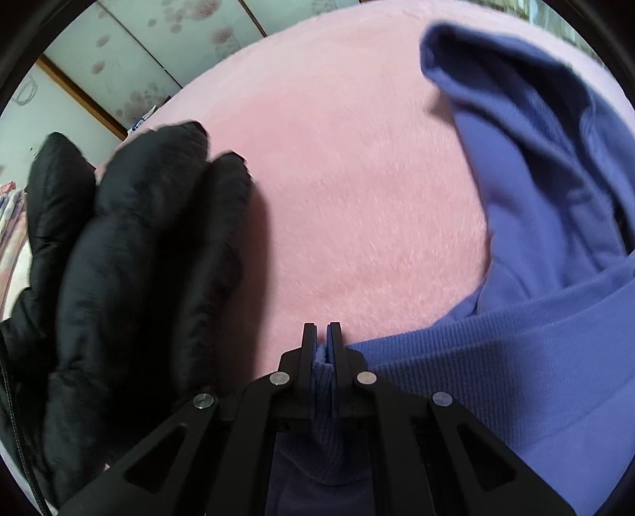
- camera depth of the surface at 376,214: 15.4 centimetres.
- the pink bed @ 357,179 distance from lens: 17.1 centimetres.
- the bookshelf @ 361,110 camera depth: Not in this picture.
